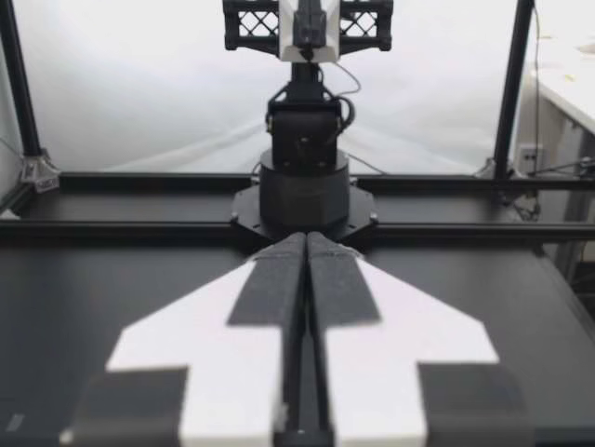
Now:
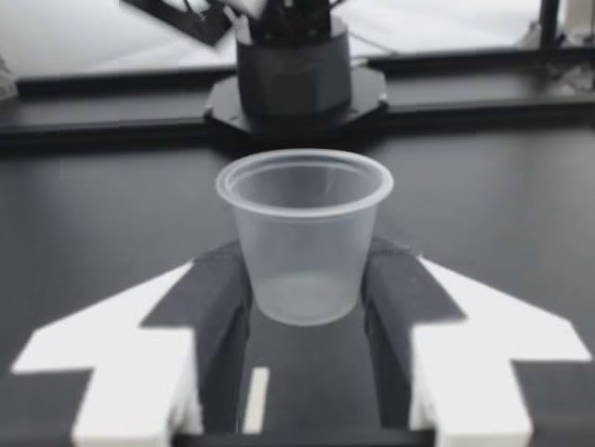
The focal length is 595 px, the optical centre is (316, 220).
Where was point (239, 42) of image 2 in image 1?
[263, 165]
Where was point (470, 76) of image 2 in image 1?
[440, 198]
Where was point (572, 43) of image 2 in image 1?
[519, 176]
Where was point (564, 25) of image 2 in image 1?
[513, 163]
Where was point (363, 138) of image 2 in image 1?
[358, 248]
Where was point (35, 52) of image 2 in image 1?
[73, 149]
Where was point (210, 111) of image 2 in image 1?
[236, 218]
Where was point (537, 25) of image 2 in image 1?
[492, 161]
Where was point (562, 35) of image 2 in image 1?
[512, 170]
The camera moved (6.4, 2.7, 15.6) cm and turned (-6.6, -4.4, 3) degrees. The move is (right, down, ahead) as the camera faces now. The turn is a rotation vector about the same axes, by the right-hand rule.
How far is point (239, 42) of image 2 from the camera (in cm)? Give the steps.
In image 1: (263, 165)
Lens distortion: small
Corrected for the turn = (263, 165) rotated by (6.6, 4.4, -3) degrees = (304, 97)
Shift in x = 304 - 239 = 65 px
Pixels from centre = 304 - 316 = -12 px
Depth = (focal length · move right - pixels from centre · move ahead) / shift = (595 · 6.4 - (-12) · 15.6) / 65 = (3808 - (-187.2)) / 65 = 3995.2 / 65 = 61.5 cm
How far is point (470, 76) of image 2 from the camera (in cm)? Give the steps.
In image 1: (440, 198)
Lens distortion: small
Corrected for the turn = (440, 198) rotated by (6.6, 4.4, -3) degrees = (487, 120)
Shift in y = 120 - 76 = 44 px
Pixels from centre = 120 - 220 = -100 px
Depth = (focal length · move down - pixels from centre · move ahead) / shift = (595 · 2.7 - (-100) · 15.6) / 44 = (1606.5 - (-1560)) / 44 = 3166.5 / 44 = 72.0 cm
